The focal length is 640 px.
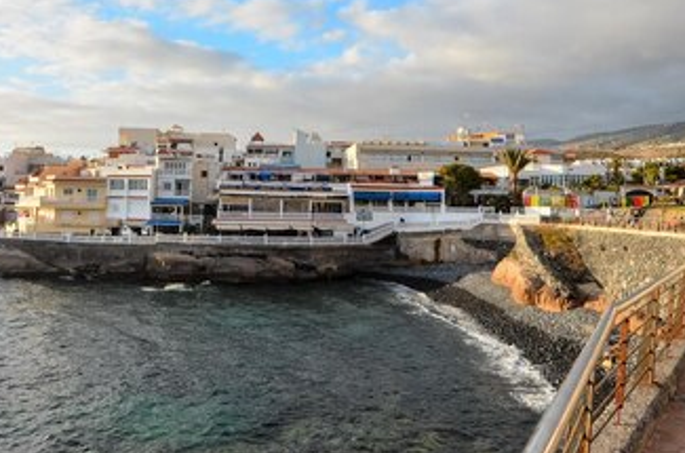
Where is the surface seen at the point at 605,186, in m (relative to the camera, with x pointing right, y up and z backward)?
(31.30, 5.00, -81.17)

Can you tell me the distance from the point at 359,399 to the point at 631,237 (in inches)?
879

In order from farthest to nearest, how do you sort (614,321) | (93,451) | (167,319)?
(167,319), (93,451), (614,321)

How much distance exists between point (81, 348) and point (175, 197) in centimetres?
3639

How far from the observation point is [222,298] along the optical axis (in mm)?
40987

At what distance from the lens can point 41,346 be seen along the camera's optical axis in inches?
1053

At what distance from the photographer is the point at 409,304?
3786cm

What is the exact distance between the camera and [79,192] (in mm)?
57714

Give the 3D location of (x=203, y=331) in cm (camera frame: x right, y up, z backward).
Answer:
(-674, -501, -3034)

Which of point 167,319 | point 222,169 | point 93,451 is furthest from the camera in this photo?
point 222,169

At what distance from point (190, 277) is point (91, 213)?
14800mm

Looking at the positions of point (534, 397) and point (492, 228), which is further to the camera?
point (492, 228)

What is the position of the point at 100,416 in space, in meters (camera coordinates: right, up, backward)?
(-7.07, -5.48, -18.22)

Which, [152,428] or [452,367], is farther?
[452,367]

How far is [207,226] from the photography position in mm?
60978

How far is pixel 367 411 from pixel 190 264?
34071 mm

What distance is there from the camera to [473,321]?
32.8 m

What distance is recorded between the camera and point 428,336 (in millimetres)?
29019

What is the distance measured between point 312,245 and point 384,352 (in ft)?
88.9

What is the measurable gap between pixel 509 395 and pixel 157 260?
118ft

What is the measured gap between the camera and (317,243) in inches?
2087

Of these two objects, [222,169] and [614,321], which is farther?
[222,169]

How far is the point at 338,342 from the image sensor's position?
28198 mm
